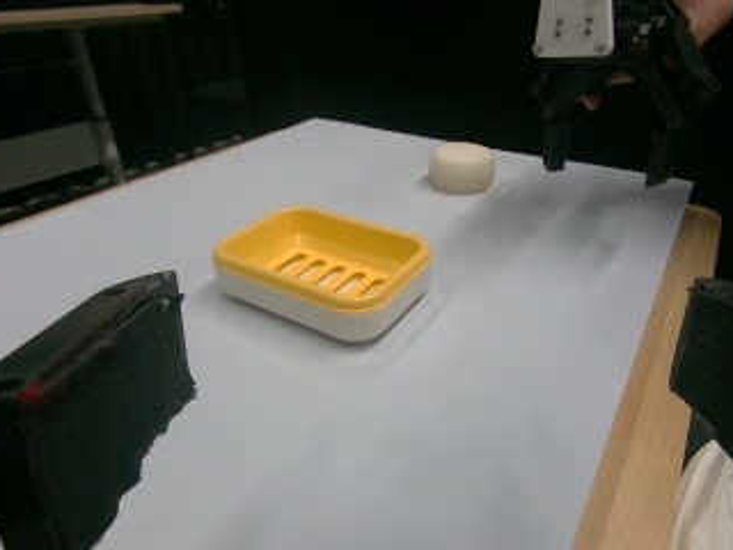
Operator: Is point (337, 163) nearer to the camera than point (507, 303), or the other way round?
Robot: point (507, 303)
Operator: Camera distance of point (438, 436)? (Unit: inches) Leave out the unit.
Robot: 9.5
Operator: Estimate how far from the lens point (637, 310) is. (Unit: inches) Leave out the unit.
Robot: 12.7
Operator: farther from camera: point (46, 356) or point (347, 367)?
Robot: point (347, 367)
Operator: Point (46, 356) to point (337, 163), how far? (Unit: inches) Leave out the unit.
Robot: 21.2
Operator: Between point (438, 436) and point (347, 367), how far is it? (Unit: inches) Leave out the unit.
Robot: 2.7
